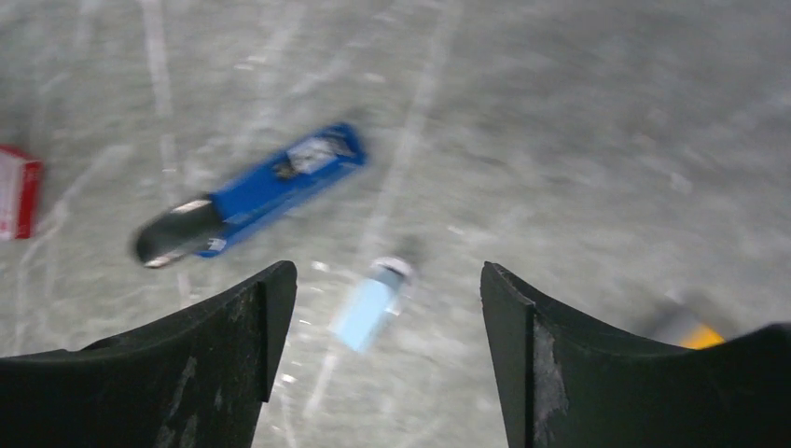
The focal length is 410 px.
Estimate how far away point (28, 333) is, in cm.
36.3
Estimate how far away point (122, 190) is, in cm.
31.3
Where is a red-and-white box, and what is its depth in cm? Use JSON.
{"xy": [20, 167], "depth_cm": 32.1}
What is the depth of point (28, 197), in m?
0.33
